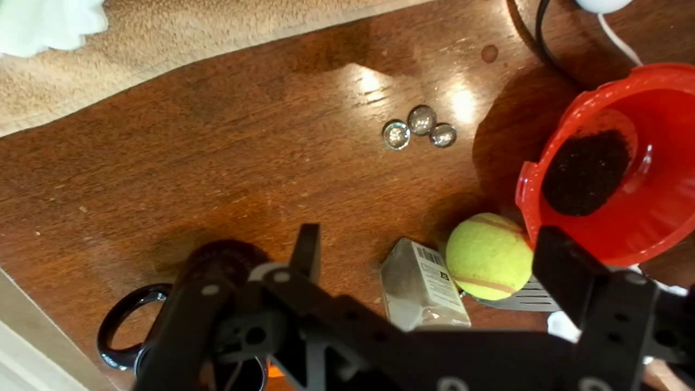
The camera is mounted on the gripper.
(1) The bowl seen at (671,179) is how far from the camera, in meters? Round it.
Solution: around 0.29 meters
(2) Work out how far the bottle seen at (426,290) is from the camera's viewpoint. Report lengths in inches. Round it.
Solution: around 11 inches
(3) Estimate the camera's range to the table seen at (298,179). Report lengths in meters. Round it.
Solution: around 0.30 meters
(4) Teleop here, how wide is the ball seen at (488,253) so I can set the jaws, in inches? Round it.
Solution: around 2 inches
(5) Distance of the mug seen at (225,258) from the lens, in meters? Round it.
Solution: around 0.29 meters
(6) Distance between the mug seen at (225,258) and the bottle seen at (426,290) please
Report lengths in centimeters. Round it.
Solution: around 15 centimeters
